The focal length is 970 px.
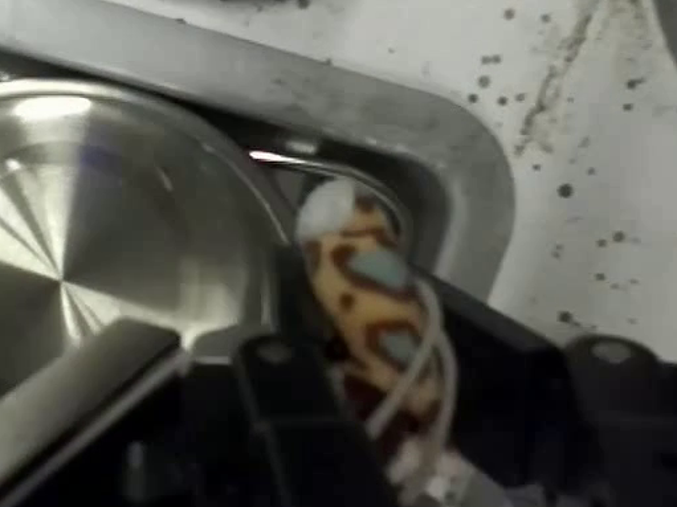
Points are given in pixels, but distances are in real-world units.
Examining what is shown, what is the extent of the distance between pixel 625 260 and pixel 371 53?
0.261 ft

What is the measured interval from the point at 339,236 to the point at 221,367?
0.042 meters

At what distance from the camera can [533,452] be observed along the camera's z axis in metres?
0.117

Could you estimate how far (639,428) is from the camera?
11.3 centimetres

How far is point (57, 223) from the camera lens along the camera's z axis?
21.4 centimetres

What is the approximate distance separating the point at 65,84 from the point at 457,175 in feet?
0.285

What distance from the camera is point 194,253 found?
0.729 ft

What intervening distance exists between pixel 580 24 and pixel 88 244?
0.121 metres

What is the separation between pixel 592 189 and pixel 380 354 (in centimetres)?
11.8

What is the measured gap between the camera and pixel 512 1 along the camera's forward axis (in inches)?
8.61

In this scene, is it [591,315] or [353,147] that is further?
[591,315]

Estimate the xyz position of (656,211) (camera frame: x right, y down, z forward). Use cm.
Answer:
(7.3, -1.0, 24.1)

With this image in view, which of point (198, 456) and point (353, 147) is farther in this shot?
point (353, 147)

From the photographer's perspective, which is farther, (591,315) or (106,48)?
(591,315)

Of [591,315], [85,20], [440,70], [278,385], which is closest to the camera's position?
[278,385]

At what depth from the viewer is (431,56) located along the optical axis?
0.713ft

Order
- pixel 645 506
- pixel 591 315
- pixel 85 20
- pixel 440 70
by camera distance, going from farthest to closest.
pixel 591 315, pixel 440 70, pixel 85 20, pixel 645 506

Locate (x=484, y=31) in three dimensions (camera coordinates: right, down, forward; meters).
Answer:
(0.031, -0.049, 0.219)

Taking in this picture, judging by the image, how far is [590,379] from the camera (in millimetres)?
124

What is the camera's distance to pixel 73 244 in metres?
0.216

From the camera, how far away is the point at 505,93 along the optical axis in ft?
0.735

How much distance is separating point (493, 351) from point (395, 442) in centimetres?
2.9

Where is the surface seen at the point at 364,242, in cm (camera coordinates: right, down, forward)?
(0.4, -0.2, 15.9)
